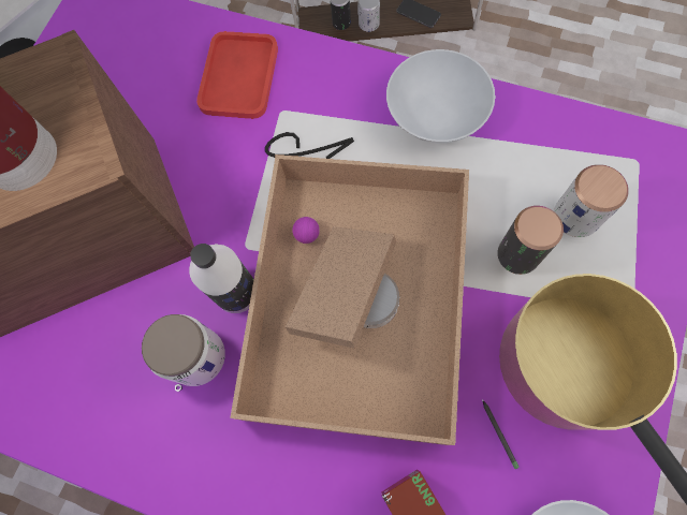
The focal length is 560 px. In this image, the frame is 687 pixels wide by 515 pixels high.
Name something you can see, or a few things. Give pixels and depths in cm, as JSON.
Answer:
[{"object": "pen", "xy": [500, 435], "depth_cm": 78.9}, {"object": "bottle", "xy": [221, 277], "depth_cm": 74.1}, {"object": "ball", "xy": [306, 230], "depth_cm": 86.5}, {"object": "bowl", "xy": [440, 96], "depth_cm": 97.4}]

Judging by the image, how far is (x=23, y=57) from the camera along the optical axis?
28.14 inches

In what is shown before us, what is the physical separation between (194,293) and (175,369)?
0.583 ft

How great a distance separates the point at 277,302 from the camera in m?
0.874

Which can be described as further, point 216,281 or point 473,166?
point 473,166

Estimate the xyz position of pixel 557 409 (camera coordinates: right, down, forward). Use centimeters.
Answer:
(30.6, 21.7, 79.9)

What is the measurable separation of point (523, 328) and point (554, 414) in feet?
0.538

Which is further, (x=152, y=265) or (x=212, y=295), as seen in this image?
(x=152, y=265)

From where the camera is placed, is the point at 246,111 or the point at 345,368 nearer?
the point at 345,368

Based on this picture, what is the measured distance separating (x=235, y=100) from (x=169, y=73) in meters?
0.144

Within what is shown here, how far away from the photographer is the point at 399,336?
2.774 ft

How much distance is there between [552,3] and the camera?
6.497 ft

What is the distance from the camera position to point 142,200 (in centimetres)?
71.4

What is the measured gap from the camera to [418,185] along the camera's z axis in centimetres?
90.3

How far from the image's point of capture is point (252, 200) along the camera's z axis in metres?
0.936

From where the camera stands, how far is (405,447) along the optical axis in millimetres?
798

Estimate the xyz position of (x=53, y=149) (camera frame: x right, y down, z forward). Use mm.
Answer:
(-343, -127, 659)

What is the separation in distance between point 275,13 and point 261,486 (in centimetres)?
174.3
